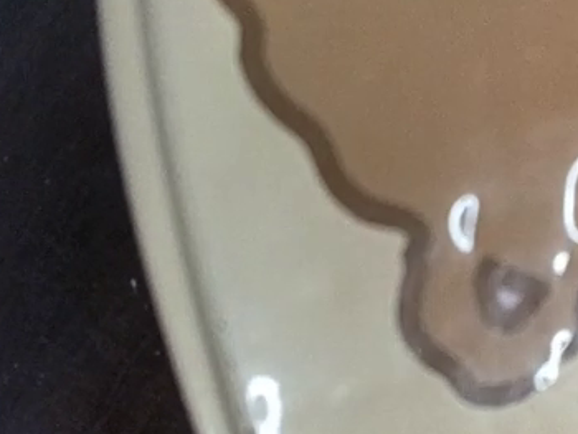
distance from camera to the point at 42,372 (inches): 4.0
the point at 5,162 depth estimate (inches): 3.8
the point at 86,73 depth (inches): 3.9
